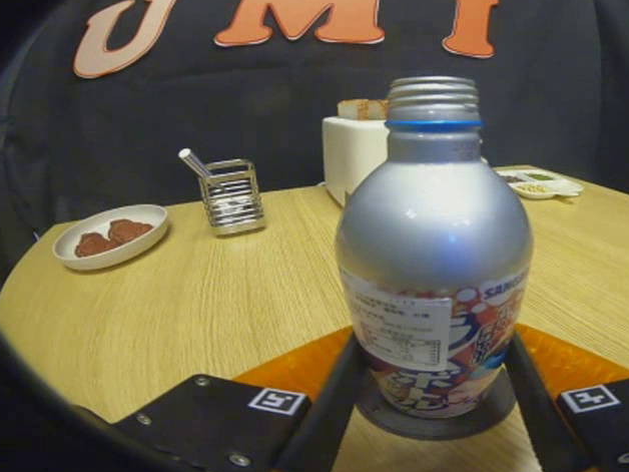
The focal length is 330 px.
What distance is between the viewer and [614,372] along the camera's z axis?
6.3 cm

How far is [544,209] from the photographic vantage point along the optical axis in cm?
32.2

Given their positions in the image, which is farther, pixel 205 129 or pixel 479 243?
pixel 205 129

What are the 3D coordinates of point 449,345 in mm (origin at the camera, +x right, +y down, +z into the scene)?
(39, 39, 89)

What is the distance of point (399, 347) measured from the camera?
98 mm

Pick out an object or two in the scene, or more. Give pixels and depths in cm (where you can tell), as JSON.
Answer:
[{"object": "small tray", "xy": [542, 184]}, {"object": "wooden table", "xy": [196, 313], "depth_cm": 24.5}, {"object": "silver bottle", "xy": [434, 244], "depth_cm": 7.7}, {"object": "orange coaster", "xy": [576, 363], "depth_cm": 7.7}, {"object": "wire holder", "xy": [230, 195]}, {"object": "white box", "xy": [355, 152]}]

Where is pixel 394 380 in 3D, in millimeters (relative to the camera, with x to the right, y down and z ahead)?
(26, 64, 113)

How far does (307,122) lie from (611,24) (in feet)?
2.586

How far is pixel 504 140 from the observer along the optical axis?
1.896 ft

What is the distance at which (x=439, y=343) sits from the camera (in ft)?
0.294

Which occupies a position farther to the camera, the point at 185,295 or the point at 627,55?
the point at 627,55

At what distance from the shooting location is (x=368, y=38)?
46.4 centimetres

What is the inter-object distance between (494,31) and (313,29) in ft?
1.173

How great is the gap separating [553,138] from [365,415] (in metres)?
0.780

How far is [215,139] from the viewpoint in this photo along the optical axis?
54.1 centimetres

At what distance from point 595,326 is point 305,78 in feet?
1.809

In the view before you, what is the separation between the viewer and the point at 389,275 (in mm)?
85

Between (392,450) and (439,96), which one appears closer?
(439,96)
